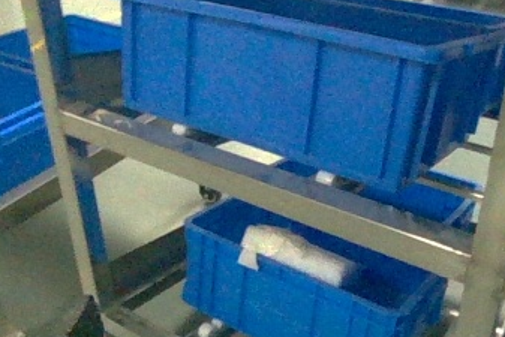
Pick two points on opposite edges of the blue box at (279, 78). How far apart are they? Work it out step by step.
Physical size ≈ 54.1 cm
Edges: (123, 56), (485, 108)
Apparent size = sqrt((485 - 123)^2 + (108 - 56)^2) = 366 px
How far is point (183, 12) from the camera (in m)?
0.78
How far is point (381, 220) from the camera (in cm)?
66.0
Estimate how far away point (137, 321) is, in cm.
107.7
